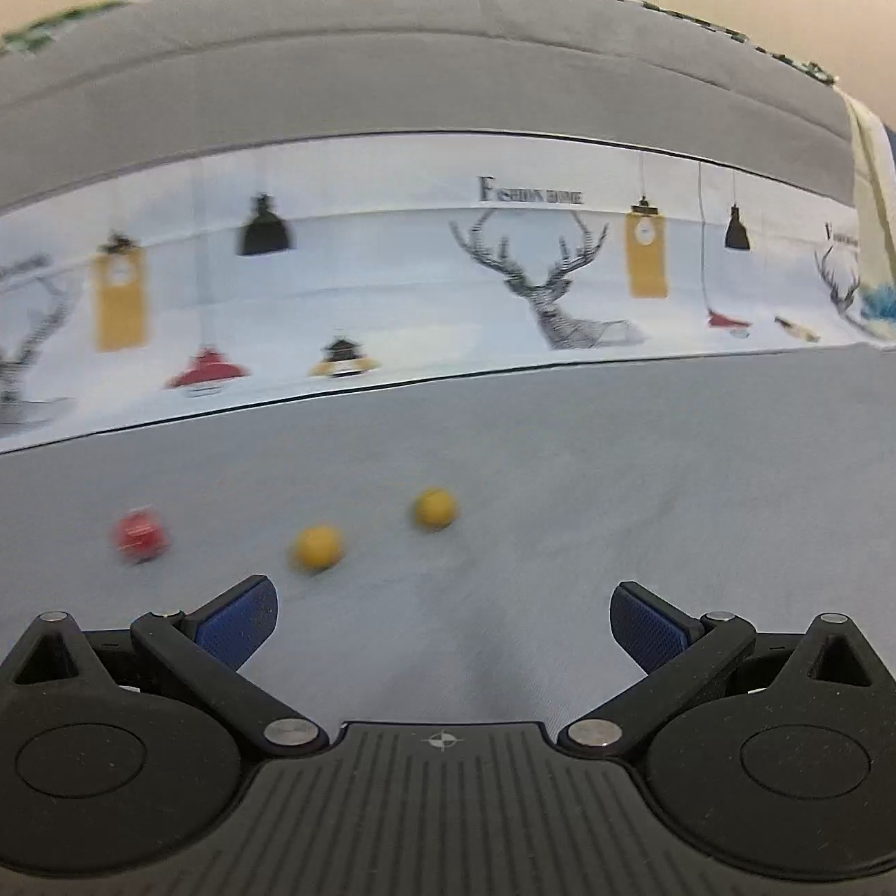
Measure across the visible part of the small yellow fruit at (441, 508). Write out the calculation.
True size ≈ 2.6 cm
Endpoints: (414, 508), (457, 508)
Apparent size = 457 - 414 = 43 px
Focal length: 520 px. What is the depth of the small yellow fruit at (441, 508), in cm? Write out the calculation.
Distance = focal length · true size / apparent size = 520 · 2.6 / 43 = 31.4 cm
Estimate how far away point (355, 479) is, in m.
0.347
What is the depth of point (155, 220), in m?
0.426
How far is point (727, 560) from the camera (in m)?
0.287
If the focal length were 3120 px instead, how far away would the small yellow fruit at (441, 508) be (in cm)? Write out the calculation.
Distance = focal length · true size / apparent size = 3120 · 2.6 / 43 = 188.7 cm
